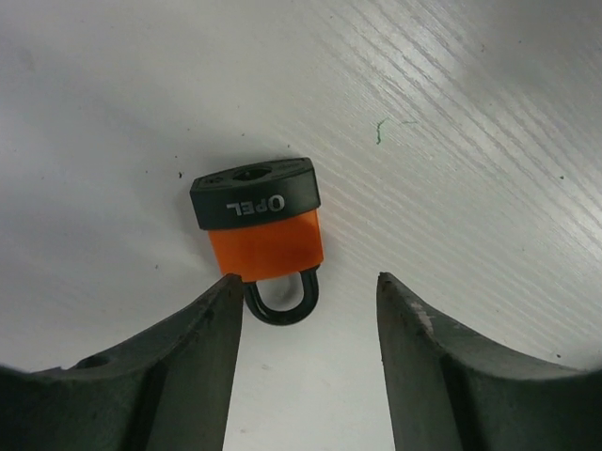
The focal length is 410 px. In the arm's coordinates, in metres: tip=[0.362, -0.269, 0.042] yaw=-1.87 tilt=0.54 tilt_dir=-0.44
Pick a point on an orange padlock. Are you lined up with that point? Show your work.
Orange padlock: pixel (256, 201)
Spot straight below the gripper: (306, 265)
Offset right in the picture: about -0.018 m
Offset up in the picture: about 0.028 m
Picture right, in the arm's axes = (cos(yaw), sin(yaw)) = (cos(-1.87), sin(-1.87)) = (-0.295, -0.956)
Picture up, in the arm's axes = (-sin(yaw), cos(yaw)) = (0.956, -0.295)
Move = offset right * picture right + offset up * picture up = -0.018 * (-0.295, -0.956) + 0.028 * (0.956, -0.295) = (0.032, 0.009) m
Target = tip + move = (0.362, -0.269) + (0.032, 0.009) = (0.394, -0.260) m
Distance to move = sqrt(0.032^2 + 0.009^2) = 0.033 m
Lined up (within 0.02 m)? 0.033 >= 0.02, so no
